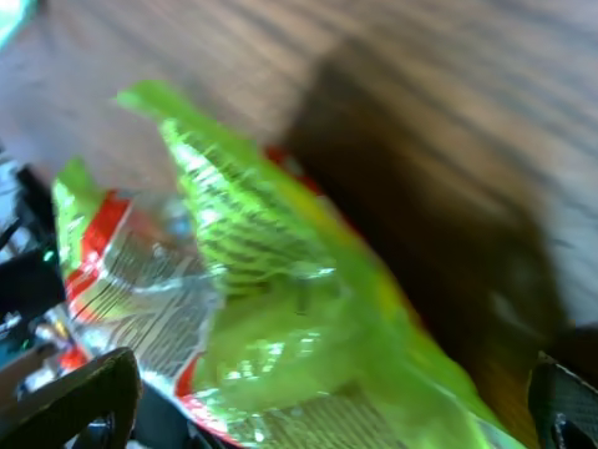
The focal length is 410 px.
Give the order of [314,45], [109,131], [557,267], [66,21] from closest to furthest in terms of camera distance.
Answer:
[557,267] < [314,45] < [66,21] < [109,131]

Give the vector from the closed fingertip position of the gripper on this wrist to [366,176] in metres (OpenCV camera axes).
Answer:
(0.010, -0.047, 0.013)

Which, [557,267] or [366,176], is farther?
[366,176]

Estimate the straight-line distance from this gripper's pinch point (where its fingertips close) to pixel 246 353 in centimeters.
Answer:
2.1

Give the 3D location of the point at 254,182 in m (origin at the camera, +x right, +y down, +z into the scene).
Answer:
(-0.009, -0.009, 0.089)

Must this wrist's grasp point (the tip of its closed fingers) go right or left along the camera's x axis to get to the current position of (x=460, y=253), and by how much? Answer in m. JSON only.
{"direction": "right", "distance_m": 0.031}

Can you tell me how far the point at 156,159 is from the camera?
21.4 cm

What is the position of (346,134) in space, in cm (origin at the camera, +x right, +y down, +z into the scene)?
(1.3, -2.4, 10.6)

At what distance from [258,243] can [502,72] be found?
0.06 meters

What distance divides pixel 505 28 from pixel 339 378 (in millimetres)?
78

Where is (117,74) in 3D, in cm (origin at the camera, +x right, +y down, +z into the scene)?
(-8.7, -7.3, 20.2)

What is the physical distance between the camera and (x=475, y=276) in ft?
0.31

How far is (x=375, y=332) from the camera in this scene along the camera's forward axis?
89 mm

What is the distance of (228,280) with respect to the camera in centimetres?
10.2

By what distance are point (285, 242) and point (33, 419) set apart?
54 mm

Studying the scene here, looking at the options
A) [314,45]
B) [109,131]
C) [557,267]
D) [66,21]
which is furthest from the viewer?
[109,131]

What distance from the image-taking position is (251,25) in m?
0.12

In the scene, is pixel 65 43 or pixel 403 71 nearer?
pixel 403 71

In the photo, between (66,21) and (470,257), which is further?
(66,21)

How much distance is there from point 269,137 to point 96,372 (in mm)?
81

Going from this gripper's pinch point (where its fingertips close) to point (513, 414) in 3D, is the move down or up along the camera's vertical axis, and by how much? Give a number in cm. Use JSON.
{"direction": "down", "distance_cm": 1.7}

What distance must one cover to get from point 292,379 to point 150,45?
5.53 inches

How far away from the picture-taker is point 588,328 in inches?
3.09

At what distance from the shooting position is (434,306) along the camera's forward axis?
0.359 feet

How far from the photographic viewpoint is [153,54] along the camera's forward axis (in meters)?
0.17

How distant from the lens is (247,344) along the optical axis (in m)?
0.10

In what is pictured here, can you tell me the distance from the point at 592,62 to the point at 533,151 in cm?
1.7
